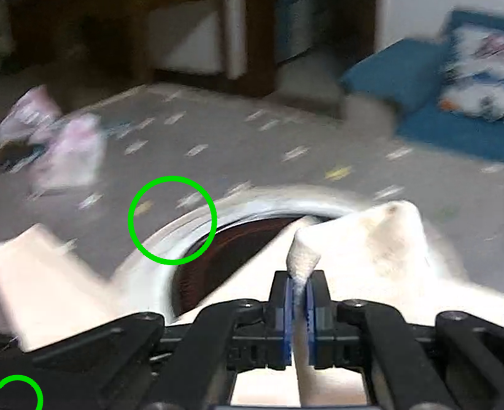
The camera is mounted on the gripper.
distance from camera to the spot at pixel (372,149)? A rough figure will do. 63cm
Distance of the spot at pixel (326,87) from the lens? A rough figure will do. 287cm
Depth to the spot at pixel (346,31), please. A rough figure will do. 370cm
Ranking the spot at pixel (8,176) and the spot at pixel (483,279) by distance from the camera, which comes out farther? the spot at pixel (8,176)
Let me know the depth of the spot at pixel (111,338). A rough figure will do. 8cm
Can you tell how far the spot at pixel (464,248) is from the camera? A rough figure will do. 43cm
